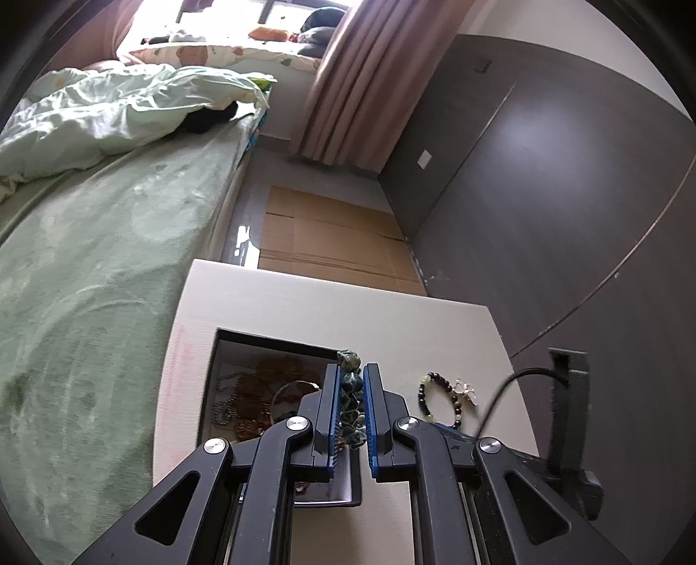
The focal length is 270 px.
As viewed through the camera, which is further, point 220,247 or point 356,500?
point 220,247

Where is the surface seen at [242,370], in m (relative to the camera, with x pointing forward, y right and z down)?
(0.199, -0.086, 0.055)

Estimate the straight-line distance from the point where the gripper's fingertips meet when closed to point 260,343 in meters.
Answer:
0.083

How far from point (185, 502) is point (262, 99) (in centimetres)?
79.5

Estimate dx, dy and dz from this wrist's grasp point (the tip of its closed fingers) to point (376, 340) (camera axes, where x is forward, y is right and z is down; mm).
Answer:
(158, 29, 7)

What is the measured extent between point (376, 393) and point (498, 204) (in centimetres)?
90.0

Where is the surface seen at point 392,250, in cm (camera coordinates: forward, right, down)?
(118.8, 19.2, -23.2)

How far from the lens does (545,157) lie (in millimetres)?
567

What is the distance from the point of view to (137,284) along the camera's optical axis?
21.2cm

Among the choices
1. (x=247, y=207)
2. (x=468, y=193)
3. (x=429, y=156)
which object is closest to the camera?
(x=468, y=193)

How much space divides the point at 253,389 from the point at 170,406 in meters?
0.075

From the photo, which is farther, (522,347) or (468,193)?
(468,193)

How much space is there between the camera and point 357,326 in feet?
0.954

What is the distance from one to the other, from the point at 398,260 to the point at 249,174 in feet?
2.795

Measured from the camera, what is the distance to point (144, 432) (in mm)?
148

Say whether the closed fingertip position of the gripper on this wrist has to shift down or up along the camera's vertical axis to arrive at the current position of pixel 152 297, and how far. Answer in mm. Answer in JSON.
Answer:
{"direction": "up", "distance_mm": 40}

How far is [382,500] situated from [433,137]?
139.6 cm

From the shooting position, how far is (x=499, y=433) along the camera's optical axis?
10.50 inches

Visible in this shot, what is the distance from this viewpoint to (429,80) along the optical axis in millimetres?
1090

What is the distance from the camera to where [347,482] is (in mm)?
149

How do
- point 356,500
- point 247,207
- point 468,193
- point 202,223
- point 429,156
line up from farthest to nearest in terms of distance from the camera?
point 429,156, point 247,207, point 468,193, point 202,223, point 356,500

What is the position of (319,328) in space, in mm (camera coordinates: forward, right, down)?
(271, -32, 27)

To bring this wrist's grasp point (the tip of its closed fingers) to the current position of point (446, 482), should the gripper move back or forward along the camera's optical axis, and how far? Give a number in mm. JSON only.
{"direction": "back", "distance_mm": 80}

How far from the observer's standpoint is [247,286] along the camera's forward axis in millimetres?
266

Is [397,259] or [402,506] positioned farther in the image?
[397,259]

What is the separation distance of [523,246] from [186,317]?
83.1cm

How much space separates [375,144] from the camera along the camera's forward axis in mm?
1378
